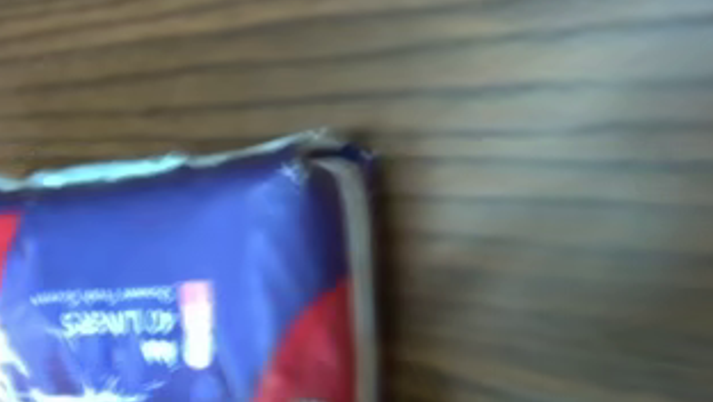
Prompt: Estimate how far from the lens the point at (12, 304) is.
A: 65 mm
B: 161 mm
C: 42 mm
D: 103 mm
Response: B

Prompt: What is the depth separation between the point at (26, 325) and the point at (3, 49), the farther of the two?
A: 694 mm
B: 71 mm
C: 152 mm
D: 325 mm
Response: B

Prompt: depth from camera for the point at (590, 204)
A: 243 mm
B: 113 mm
C: 166 mm
D: 356 mm
Response: C

